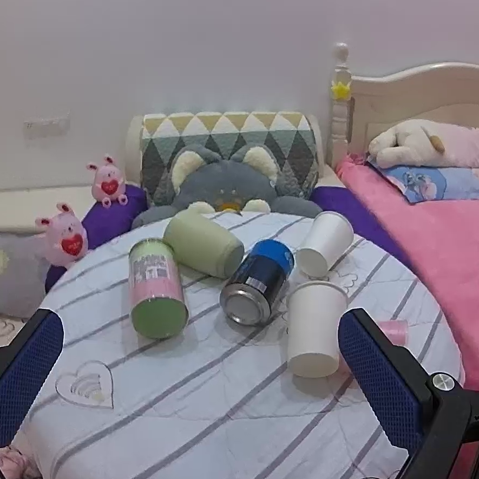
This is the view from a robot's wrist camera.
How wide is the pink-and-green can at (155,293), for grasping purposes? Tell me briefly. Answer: Approximately 64 millimetres.
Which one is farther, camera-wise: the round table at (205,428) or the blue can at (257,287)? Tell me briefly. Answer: It's the blue can.
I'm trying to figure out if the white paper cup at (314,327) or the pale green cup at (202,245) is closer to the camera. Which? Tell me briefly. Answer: Looks like the white paper cup.
